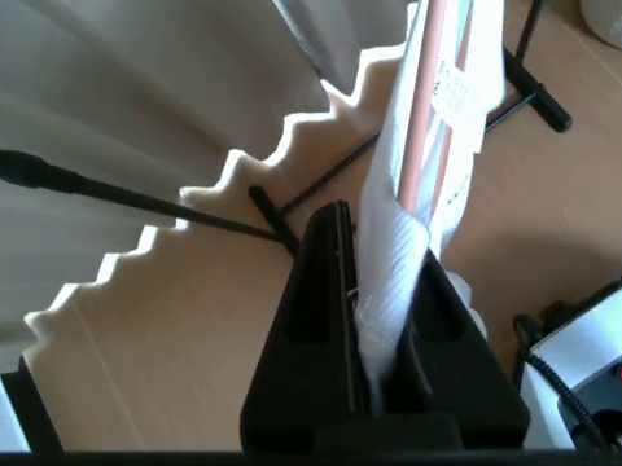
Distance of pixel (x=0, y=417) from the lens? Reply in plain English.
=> Close to 1.353 m.
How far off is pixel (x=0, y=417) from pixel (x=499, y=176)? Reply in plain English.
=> Somewhere around 1.649 m.
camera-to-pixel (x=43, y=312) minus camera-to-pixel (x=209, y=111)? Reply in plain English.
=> The gap is 0.516 m.
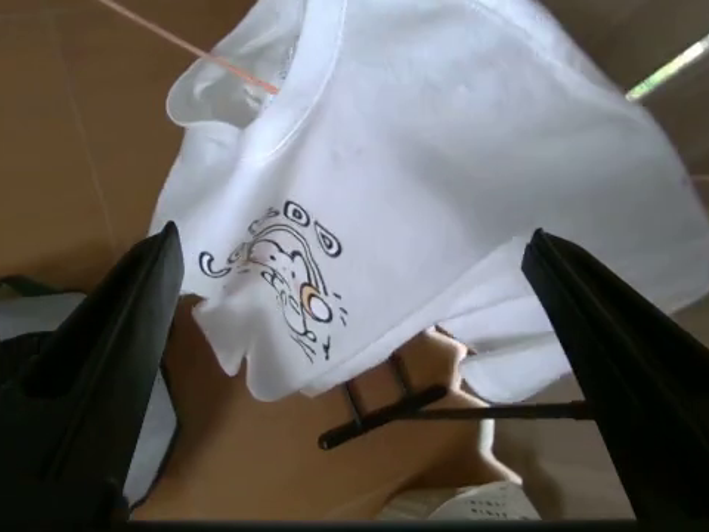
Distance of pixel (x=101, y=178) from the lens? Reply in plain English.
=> Close to 1.312 m.
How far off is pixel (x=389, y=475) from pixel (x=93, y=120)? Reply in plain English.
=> Somewhere around 1.340 m.
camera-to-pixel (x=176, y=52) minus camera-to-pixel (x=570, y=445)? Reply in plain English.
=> The gap is 0.372 m.
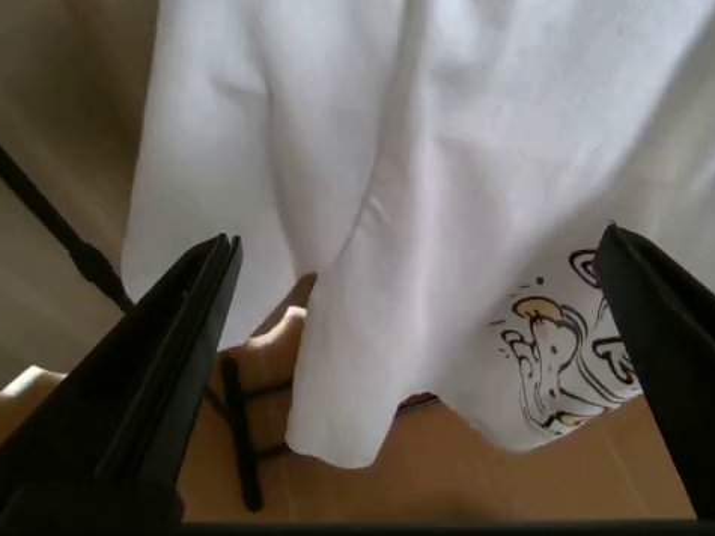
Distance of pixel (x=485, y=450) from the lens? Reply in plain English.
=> Close to 1.278 m.
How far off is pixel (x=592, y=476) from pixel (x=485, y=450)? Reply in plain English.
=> Somewhere around 0.277 m.
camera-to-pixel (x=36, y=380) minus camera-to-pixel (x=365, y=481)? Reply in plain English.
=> The gap is 0.197 m.
